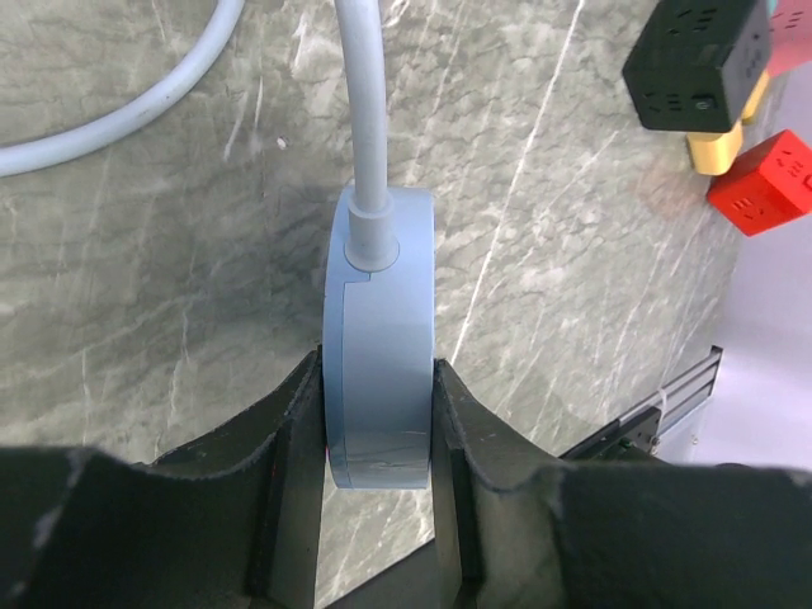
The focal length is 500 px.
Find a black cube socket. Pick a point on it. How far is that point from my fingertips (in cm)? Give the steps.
Where the fingertips would meet: pixel (384, 366), depth ≈ 14.9 cm
Black cube socket: pixel (698, 60), depth ≈ 28.5 cm
Ahead = object depth - fingertip depth = 28.5 - 14.9 = 13.6 cm
Right of the fingertips ≈ 17.7 cm
Down from the fingertips ≈ -16.1 cm
Distance = √(ahead² + right² + down²) = √(13.6² + 17.7² + (-16.1)²) = 27.5 cm
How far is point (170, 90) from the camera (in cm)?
15.6
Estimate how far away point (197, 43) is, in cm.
15.8
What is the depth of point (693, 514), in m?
0.031
